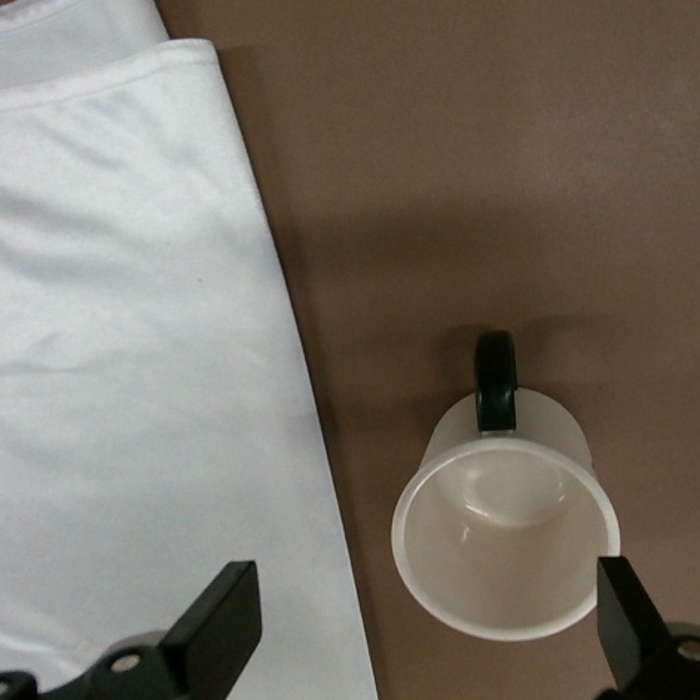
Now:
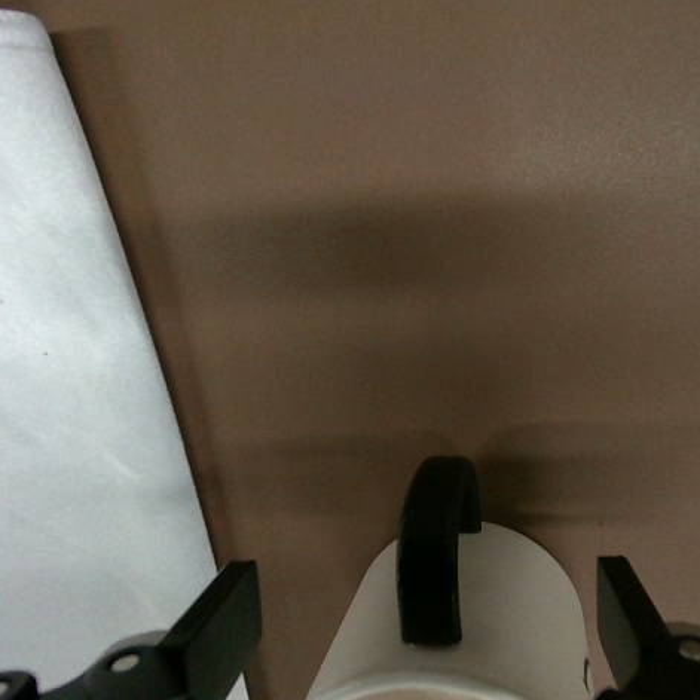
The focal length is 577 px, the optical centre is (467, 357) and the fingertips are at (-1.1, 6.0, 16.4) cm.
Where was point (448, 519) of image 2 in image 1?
[505, 360]
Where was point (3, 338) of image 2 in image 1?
[198, 304]
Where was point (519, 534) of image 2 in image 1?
[543, 395]
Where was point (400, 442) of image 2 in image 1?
[460, 332]
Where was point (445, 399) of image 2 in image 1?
[491, 300]
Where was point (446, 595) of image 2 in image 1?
[507, 398]
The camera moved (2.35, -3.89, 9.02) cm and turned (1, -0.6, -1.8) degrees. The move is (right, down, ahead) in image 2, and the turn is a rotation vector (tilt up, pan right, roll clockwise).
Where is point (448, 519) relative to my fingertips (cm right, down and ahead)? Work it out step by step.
Same point in image 1: (505, 360)
Lens distortion: small
Without the rotation = (505, 360) rotated by (-1, 0.6, 1.8) degrees = (511, 371)
Shift in y = 371 − 519 = -148 px
Pixels from centre = 371 − 357 = 14 px
Depth = (focal length × move down − pixels from centre × move ahead) / shift = (577 × (-3.89) − 14 × 9.02) / (-148) = (-2244.53 − 126.28) / (-148) = -2370.81 / (-148) = 16.0 cm
Right of the camera = (x − centre x) × depth / focal length = (448 − 467) × 16.0 / 577 = -0.5 cm
Down from the camera = (y − centre y) × depth / focal length = (519 − 357) × 16.0 / 577 = 4.5 cm
Offset = (right, down, depth) − fingertips = (-0.5, 4.5, 16.0) − (-1.1, 6.0, 16.4) = (0.6, -1.5, -0.4) cm
Between the fingers? maybe
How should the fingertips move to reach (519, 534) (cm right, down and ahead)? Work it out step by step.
Same point in image 1: (543, 395)
Lens distortion: small
Without the rotation = (543, 395) rotated by (-1, 0.6, 1.8) degrees = (548, 408)
Shift in y = 408 − 534 = -126 px
Pixels from centre = 408 − 357 = 51 px
Depth = (focal length × move down − pixels from centre × move ahead) / shift = (577 × (-3.89) − 51 × 9.02) / (-126) = (-2244.53 − 460.02) / (-126) = -2704.55 / (-126) = 21.5 cm
Right of the camera = (x − centre x) × depth / focal length = (519 − 467) × 21.5 / 577 = 1.9 cm
Down from the camera = (y − centre y) × depth / focal length = (534 − 357) × 21.5 / 577 = 6.6 cm
Offset = (right, down, depth) − fingertips = (1.9, 6.6, 21.5) − (-1.1, 6.0, 16.4) = (3.0, 0.6, 5.1) cm
Between the fingers? no
